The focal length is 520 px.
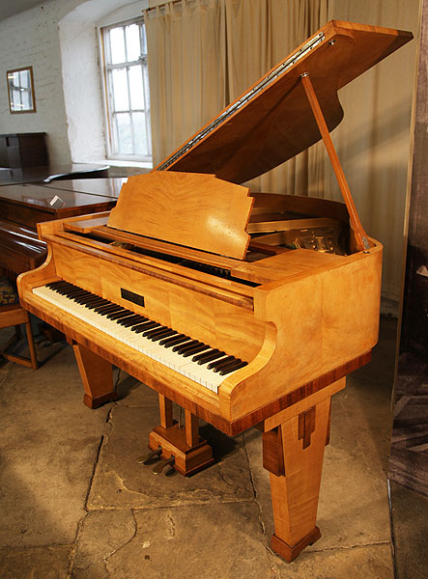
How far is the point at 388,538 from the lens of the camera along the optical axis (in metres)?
1.94

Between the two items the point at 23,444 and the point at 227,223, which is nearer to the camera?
the point at 227,223

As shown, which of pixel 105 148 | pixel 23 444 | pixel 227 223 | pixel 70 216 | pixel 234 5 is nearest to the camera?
pixel 227 223

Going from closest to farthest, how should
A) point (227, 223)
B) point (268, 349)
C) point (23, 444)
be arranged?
point (268, 349) < point (227, 223) < point (23, 444)

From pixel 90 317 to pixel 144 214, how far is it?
0.49 meters

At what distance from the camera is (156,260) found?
1961mm

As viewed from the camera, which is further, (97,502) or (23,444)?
(23,444)

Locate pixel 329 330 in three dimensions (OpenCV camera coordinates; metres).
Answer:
(0.37, 0.13, 1.64)

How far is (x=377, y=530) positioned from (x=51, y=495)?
4.42 feet

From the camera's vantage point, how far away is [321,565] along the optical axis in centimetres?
182

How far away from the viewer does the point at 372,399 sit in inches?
116

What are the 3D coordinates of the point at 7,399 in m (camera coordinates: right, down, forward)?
(-1.21, 0.65, 3.04)

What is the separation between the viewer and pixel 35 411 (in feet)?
9.53

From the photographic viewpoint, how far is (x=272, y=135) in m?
2.41

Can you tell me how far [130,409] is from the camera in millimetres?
2889

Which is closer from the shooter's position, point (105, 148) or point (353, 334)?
point (353, 334)

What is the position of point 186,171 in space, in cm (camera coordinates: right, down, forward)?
(-13, -58, 255)

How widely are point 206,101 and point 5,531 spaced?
4.36m

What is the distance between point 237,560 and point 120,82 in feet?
23.2

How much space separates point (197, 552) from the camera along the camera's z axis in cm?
190

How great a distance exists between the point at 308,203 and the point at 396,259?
5.22 feet

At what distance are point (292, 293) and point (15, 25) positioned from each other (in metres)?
8.55

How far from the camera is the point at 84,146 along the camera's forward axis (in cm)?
795
